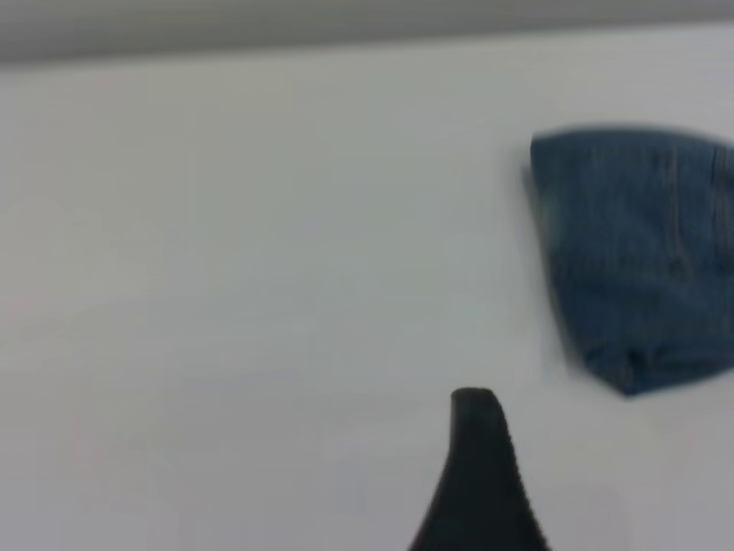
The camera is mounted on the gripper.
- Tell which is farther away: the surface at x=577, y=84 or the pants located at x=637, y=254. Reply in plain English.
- That would be the surface at x=577, y=84.
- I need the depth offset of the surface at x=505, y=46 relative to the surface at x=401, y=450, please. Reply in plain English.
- by 25.8cm
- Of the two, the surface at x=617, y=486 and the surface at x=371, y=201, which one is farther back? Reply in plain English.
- The surface at x=371, y=201 lies farther out.
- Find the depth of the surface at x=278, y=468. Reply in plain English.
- 48.8cm or so.
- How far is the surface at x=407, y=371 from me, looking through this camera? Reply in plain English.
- Its depth is about 53.6cm.
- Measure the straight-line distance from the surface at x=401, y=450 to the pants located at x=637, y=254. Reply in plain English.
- Looks like 24.2cm.
